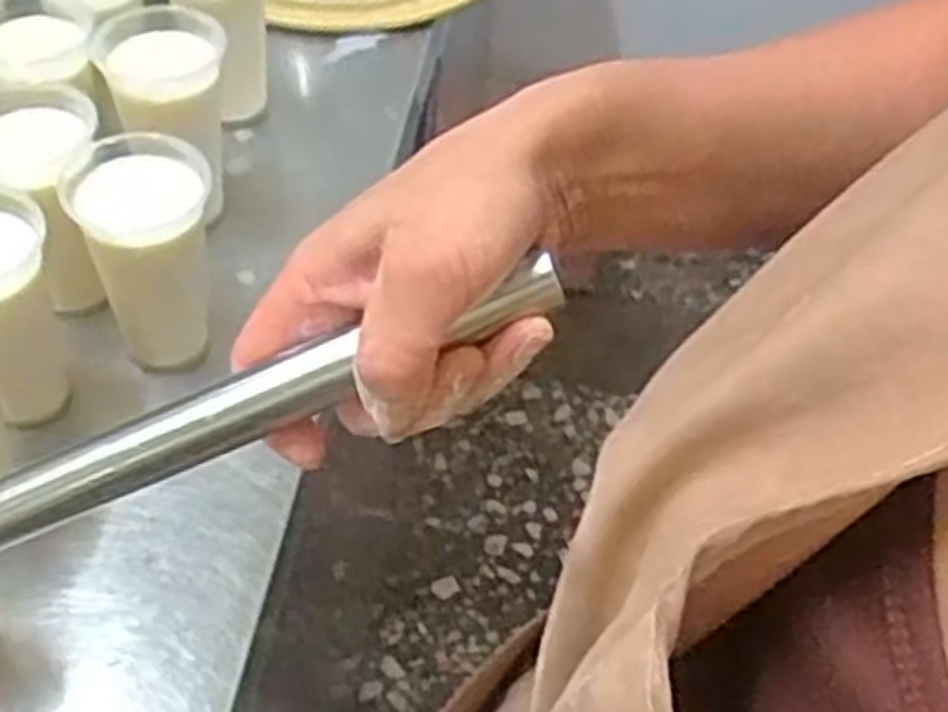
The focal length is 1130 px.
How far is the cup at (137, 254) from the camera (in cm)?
72.7
